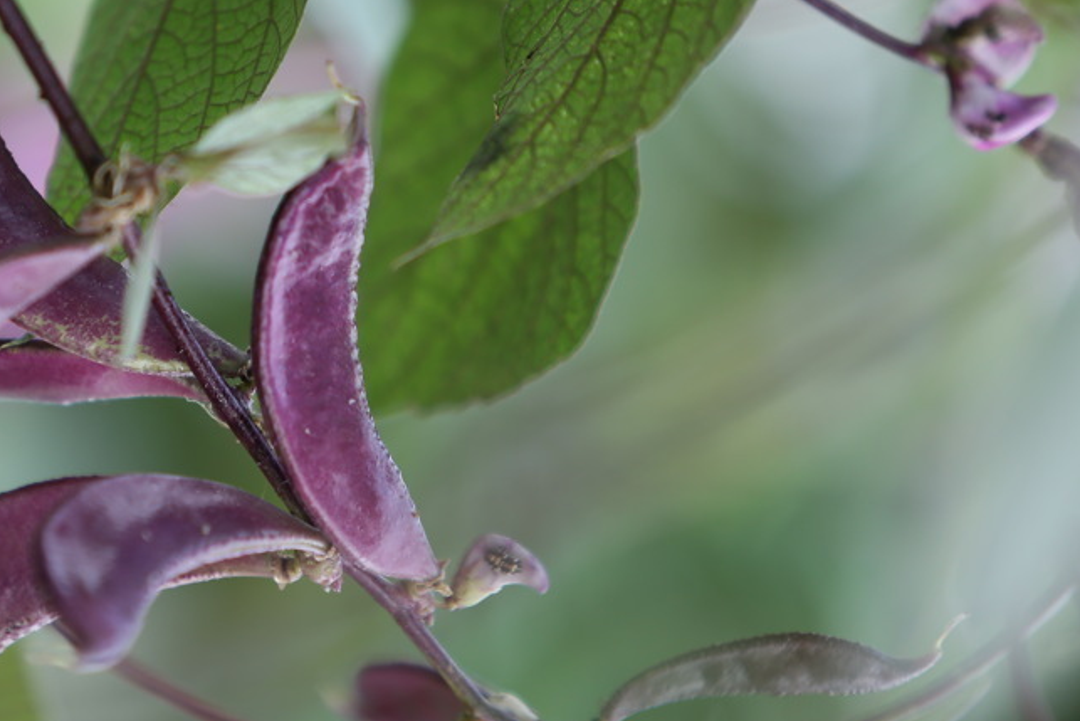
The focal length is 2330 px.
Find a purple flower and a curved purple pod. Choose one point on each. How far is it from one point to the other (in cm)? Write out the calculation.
Purple flower: pixel (986, 61), depth ≈ 42.9 cm
Curved purple pod: pixel (330, 370), depth ≈ 37.3 cm
Offset in the image plane ≈ 13.7 cm
Depth offset = 42.9 - 37.3 = 5.6 cm
Total distance = √(offset in the image plane² + depth offset²) = √(13.7² + 5.6²) = 14.8 cm
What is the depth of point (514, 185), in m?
0.370
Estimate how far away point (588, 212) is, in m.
0.454
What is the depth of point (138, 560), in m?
0.348
